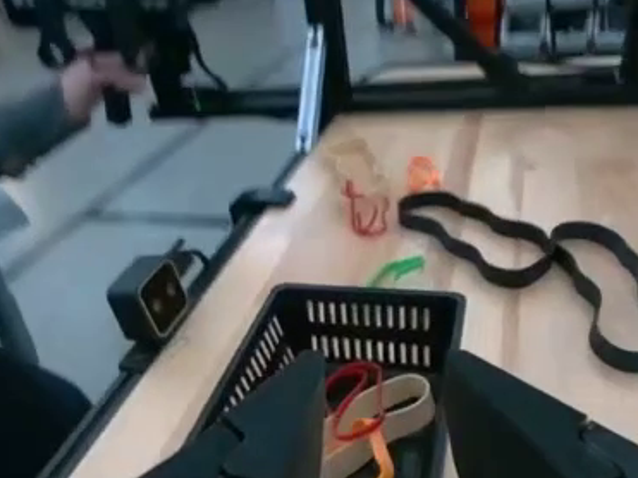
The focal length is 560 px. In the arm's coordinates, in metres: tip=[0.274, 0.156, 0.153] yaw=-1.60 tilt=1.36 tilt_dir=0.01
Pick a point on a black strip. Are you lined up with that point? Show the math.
Black strip: pixel (625, 360)
Going straight down, the gripper lands: below the image
Offset right in the image ≈ 0.129 m
Offset up in the image ≈ 0.151 m
Image right, in the arm's axes = (cos(yaw), sin(yaw)) = (cos(-1.60), sin(-1.60)) = (-0.029, -1.000)
Image up, in the arm's axes = (-sin(yaw), cos(yaw)) = (1.000, -0.029)
Move = offset right × image right + offset up × image up = 0.129 × (-0.029, -1.000) + 0.151 × (1.000, -0.029) = (0.147, -0.133) m
Goal = tip + move = (0.274, 0.156) + (0.147, -0.133) = (0.421, 0.023) m
Distance to move = √(0.147² + (-0.133)²) = 0.198 m
Lined up (within 0.02 m)? 0.198 ≥ 0.02, so no
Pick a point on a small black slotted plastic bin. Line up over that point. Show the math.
Small black slotted plastic bin: pixel (391, 327)
Going straight down, the gripper lands: below the image
Offset right in the image ≈ 0.004 m
Offset up in the image ≈ 0.170 m
Image right, in the arm's axes = (cos(yaw), sin(yaw)) = (cos(-1.60), sin(-1.60)) = (-0.029, -1.000)
Image up, in the arm's axes = (-sin(yaw), cos(yaw)) = (1.000, -0.029)
Move = offset right × image right + offset up × image up = 0.004 × (-0.029, -1.000) + 0.170 × (1.000, -0.029) = (0.170, -0.009) m
Goal = tip + move = (0.274, 0.156) + (0.170, -0.009) = (0.444, 0.147) m
Distance to move = √(0.170² + (-0.009)²) = 0.170 m
Already lined up (within 0.02 m)? 0.170 ≥ 0.02, so no
